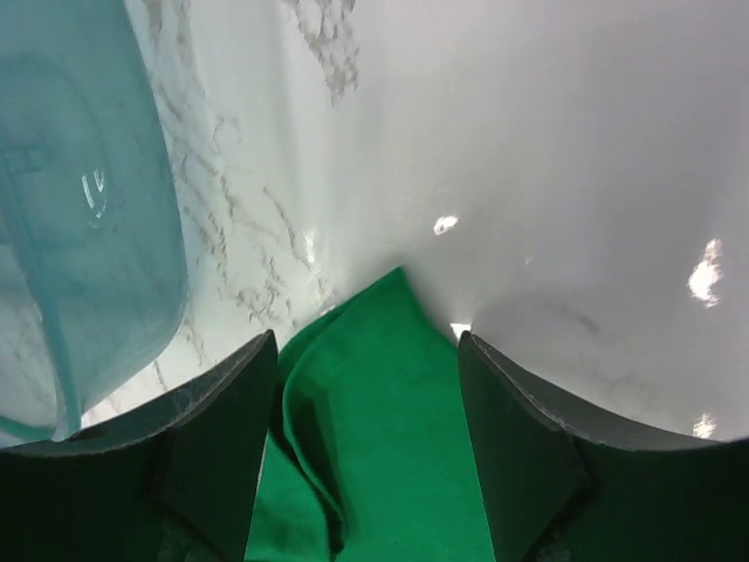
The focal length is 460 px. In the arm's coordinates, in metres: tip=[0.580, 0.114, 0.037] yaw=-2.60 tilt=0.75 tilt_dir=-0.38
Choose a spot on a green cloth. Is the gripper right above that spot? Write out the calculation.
Green cloth: at (370, 479)
Going straight down, the gripper lands at: (389, 329)
Gap right in the picture ≈ -0.008 m
Gap up in the picture ≈ -0.068 m
Picture right, in the arm's axes = (cos(yaw), sin(yaw)) = (cos(-2.60), sin(-2.60)) = (-0.857, -0.516)
Picture up, in the arm's axes = (-sin(yaw), cos(yaw)) = (0.516, -0.857)
Move = gap right × picture right + gap up × picture up = -0.008 × (-0.857, -0.516) + (-0.068) × (0.516, -0.857) = (-0.028, 0.062) m
Goal = tip + move = (0.580, 0.114) + (-0.028, 0.062) = (0.552, 0.176) m
Length of the move = √((-0.028)² + 0.062²) = 0.068 m
Lined up (within 0.02 m)? 0.068 ≥ 0.02, so no
